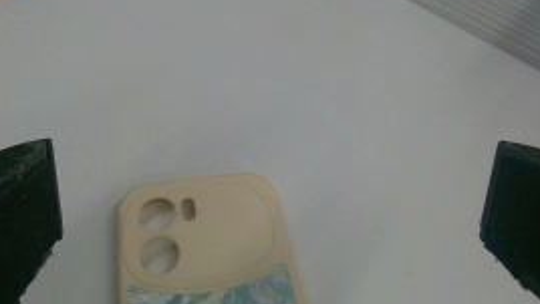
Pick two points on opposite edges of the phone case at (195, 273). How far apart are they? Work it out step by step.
Actual size ≈ 8.3 cm
Endpoints: (120, 277), (295, 270)
Apparent size = √((295 − 120)² + (277 − 270)²) = 175 px
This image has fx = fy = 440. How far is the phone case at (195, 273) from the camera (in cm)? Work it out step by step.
Distance = focal length × actual size / apparent size = 440 × 8.3 / 175 = 20.9 cm
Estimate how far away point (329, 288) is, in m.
0.214
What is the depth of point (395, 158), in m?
0.263
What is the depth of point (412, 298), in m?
0.213
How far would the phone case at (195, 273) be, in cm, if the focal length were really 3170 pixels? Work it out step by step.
Distance = focal length × actual size / apparent size = 3170 × 8.3 / 175 = 150.3 cm
